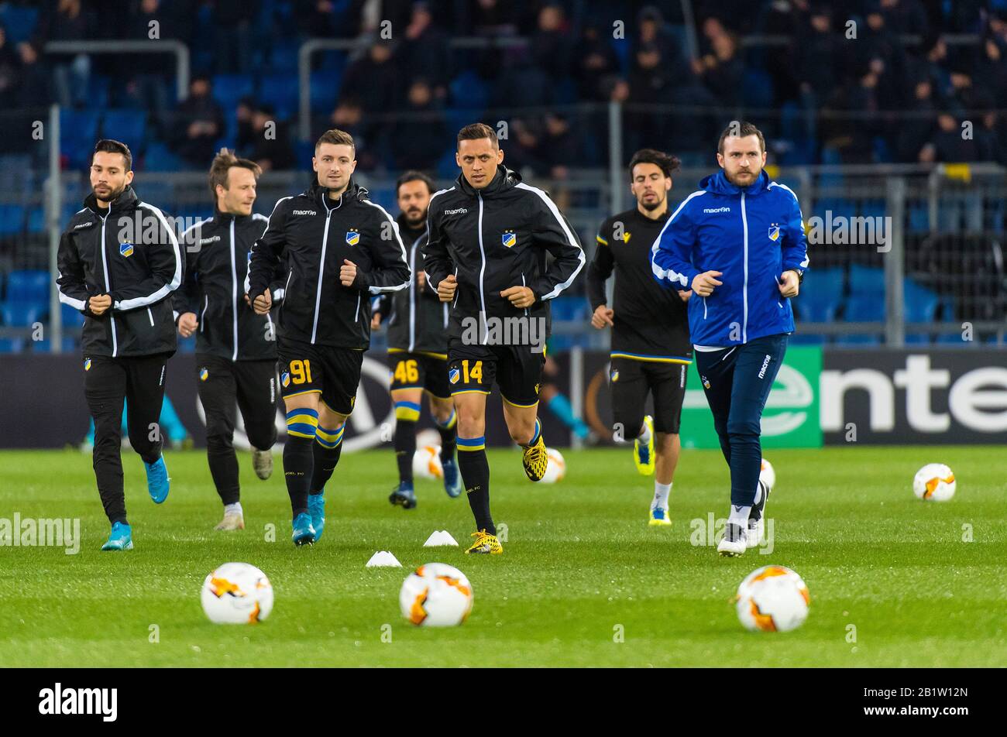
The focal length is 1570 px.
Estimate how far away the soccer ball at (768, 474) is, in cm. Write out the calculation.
Endpoints: (768, 461), (767, 489)
Physical span ~ 20.8 cm
Apparent span = sqrt((768 - 767)**2 + (489 - 461)**2) = 28 px
Distance = focal length * physical span / apparent span = 1570 * 20.8 / 28 = 1166.3 cm
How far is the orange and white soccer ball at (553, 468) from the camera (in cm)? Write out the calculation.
Endpoints: (556, 449), (549, 484)
Physical span ~ 32.1 cm
Apparent span = sqrt((556 - 549)**2 + (484 - 449)**2) = 36 px
Distance = focal length * physical span / apparent span = 1570 * 32.1 / 36 = 1399.9 cm
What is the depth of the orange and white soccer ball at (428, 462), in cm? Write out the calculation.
Endpoints: (430, 445), (430, 479)
Physical span ~ 31.7 cm
Apparent span = 479 - 445 = 34 px
Distance = focal length * physical span / apparent span = 1570 * 31.7 / 34 = 1463.8 cm
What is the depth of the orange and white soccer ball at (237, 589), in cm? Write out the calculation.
Endpoints: (200, 593), (273, 593)
Physical span ~ 31.0 cm
Apparent span = 273 - 200 = 73 px
Distance = focal length * physical span / apparent span = 1570 * 31.0 / 73 = 666.7 cm
